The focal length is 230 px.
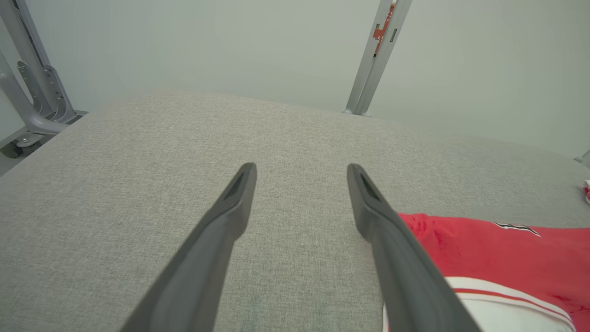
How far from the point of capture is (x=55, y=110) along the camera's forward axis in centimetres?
73.9

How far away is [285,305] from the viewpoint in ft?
0.561

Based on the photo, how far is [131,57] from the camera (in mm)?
659

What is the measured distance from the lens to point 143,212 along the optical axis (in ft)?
0.682

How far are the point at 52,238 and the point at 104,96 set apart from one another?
0.766m

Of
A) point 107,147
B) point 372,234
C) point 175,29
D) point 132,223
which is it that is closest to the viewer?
point 372,234

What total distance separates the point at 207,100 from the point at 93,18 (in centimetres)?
53.2

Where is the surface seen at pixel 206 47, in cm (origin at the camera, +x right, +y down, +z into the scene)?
(-25.8, -32.4, 64.0)

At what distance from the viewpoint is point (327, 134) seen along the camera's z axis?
359 mm

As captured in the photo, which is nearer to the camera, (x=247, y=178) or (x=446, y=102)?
(x=247, y=178)

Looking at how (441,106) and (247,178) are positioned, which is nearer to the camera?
(247,178)

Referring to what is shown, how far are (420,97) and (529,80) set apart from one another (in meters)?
0.344

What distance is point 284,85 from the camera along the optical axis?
70.7 centimetres

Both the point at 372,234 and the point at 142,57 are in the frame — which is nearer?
the point at 372,234

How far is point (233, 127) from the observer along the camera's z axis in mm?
334

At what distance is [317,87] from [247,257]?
2.017 feet

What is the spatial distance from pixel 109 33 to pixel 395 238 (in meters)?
0.878

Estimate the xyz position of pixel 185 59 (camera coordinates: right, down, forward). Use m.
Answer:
(-0.332, -0.299, 0.661)

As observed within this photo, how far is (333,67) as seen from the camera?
671mm

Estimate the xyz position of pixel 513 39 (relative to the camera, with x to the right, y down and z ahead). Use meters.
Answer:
(0.621, -0.341, 0.603)

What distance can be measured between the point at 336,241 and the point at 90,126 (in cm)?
36.5

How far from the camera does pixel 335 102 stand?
74.0 cm

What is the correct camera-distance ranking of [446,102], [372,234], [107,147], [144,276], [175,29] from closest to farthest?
[372,234] < [144,276] < [107,147] < [175,29] < [446,102]
